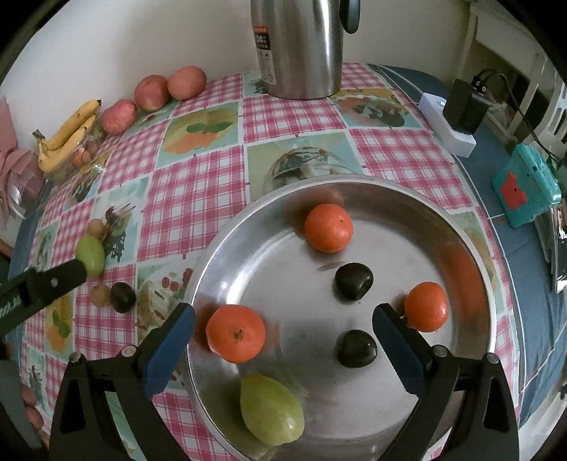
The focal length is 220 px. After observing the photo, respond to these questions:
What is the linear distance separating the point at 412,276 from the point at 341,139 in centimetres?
16.3

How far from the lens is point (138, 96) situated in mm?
273

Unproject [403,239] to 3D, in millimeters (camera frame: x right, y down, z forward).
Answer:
(101, -3, 161)

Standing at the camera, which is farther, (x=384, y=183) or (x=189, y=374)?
(x=384, y=183)

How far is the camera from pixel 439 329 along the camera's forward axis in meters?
0.131

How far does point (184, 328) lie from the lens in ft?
0.303

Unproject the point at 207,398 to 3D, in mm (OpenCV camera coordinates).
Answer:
(-49, 101, 109)

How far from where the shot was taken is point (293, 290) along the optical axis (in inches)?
6.35

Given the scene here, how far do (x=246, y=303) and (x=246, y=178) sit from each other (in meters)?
0.121

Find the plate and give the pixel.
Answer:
(471, 248)

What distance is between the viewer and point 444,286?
141mm

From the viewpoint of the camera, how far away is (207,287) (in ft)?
0.467

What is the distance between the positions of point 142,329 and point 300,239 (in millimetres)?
164

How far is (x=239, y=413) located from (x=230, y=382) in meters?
0.025

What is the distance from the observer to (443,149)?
20.4cm

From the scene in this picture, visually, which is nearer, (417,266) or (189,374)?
(189,374)

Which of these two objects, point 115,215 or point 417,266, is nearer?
point 417,266

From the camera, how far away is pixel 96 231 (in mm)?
192
